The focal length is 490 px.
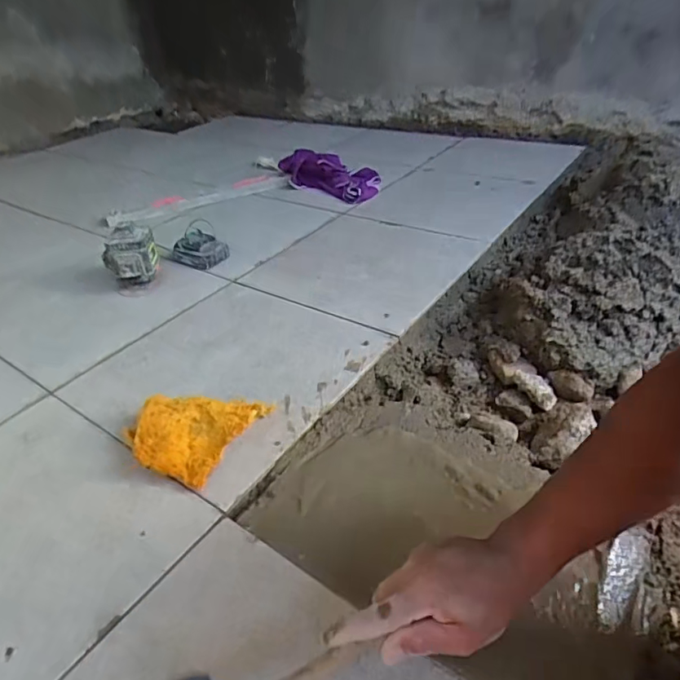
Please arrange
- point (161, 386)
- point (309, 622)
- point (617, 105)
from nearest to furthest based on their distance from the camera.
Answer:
point (309, 622)
point (161, 386)
point (617, 105)

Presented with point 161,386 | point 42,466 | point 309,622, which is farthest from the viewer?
point 161,386

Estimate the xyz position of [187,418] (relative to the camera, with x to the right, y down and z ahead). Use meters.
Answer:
(-0.200, 0.103, 0.645)

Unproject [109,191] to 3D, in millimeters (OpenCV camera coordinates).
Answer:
(-684, -442, 1456)

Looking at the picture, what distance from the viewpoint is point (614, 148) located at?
5.158ft

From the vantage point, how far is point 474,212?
4.276ft

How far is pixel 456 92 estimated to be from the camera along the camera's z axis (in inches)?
72.64

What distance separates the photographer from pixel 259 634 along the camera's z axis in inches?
18.35

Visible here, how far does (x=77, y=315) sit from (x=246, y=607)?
711 mm

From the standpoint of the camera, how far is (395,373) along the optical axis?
801 millimetres

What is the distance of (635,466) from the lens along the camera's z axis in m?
0.377

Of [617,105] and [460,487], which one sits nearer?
[460,487]

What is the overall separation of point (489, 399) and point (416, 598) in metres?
0.444

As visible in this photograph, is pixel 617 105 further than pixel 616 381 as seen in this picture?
Yes

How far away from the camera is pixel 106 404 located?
74.5cm

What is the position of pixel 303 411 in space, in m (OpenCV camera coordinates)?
(-0.052, 0.101, 0.697)

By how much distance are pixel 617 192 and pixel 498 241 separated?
28.1 cm

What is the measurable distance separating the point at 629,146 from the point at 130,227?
1505mm

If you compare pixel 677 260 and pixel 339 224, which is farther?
pixel 339 224

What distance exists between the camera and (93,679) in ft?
1.467

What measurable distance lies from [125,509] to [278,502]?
19.0cm

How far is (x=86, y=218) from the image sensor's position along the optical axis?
136.4 cm

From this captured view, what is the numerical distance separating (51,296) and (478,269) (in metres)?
0.903
